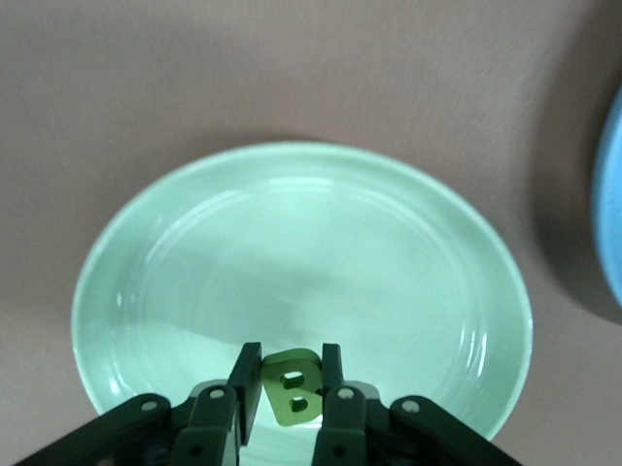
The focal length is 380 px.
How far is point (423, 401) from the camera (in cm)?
11.1
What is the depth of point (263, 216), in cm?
16.0
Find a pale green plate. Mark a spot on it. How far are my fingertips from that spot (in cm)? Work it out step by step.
Where the fingertips would meet: at (290, 379), depth ≈ 16.4 cm
Pale green plate: at (284, 245), depth ≈ 16.6 cm
Ahead = object depth - fingertip depth = 16.6 - 16.4 = 0.2 cm
Right of the fingertips ≈ -0.3 cm
Down from the fingertips ≈ -5.9 cm
Straight-line distance = √(ahead² + right² + down²) = √(0.2² + (-0.3)² + (-5.9)²) = 5.9 cm
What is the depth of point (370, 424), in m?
0.109
